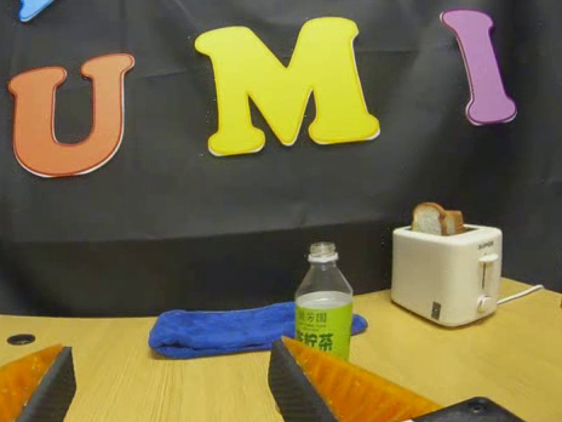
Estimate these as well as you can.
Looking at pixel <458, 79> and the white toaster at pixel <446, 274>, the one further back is pixel <458, 79>.
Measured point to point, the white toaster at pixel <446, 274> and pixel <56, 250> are 0.74 metres apart.
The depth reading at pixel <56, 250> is 0.71 metres.
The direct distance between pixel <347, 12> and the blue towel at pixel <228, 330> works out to 0.77 metres.
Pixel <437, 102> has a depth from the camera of 0.75 metres.
